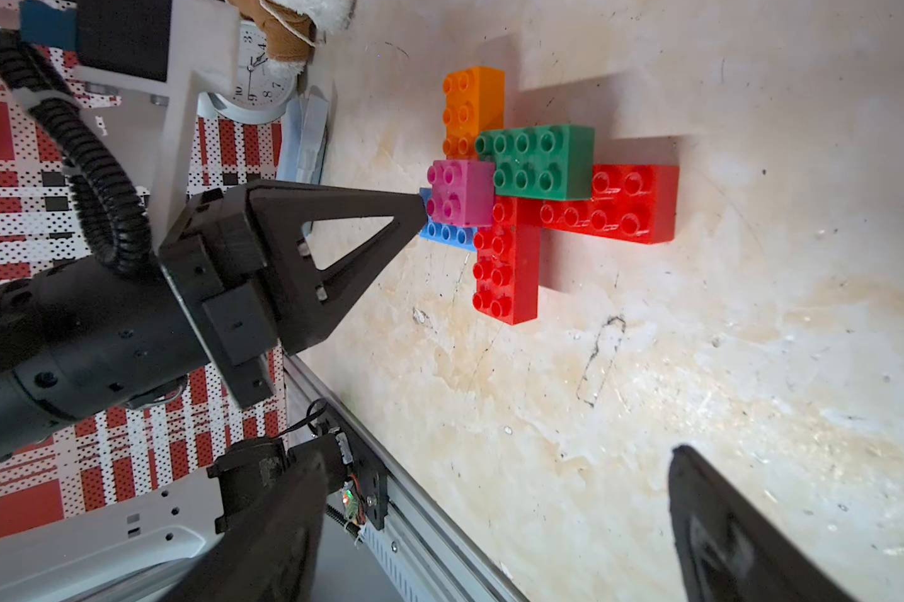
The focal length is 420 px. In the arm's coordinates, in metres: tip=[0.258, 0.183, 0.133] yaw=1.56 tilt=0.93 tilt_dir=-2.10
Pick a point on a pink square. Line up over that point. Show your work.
Pink square: at (459, 194)
Where the gripper would land: (722, 359)
Error right in the image ≈ -0.106 m
Error up in the image ≈ 0.067 m
Image right, in the arm's axes = (cos(yaw), sin(yaw)) = (cos(1.56), sin(1.56)) = (0.011, 1.000)
Image up, in the arm's axes = (-sin(yaw), cos(yaw)) = (-1.000, 0.011)
Move = error right × image right + error up × image up = -0.106 × (0.011, 1.000) + 0.067 × (-1.000, 0.011) = (-0.068, -0.105) m
Target = tip + move = (0.258, 0.183) + (-0.068, -0.105) = (0.190, 0.078) m
Length of the move = √((-0.068)² + (-0.105)²) = 0.125 m
Lined up already (within 0.02 m)? 0.125 ≥ 0.02, so no
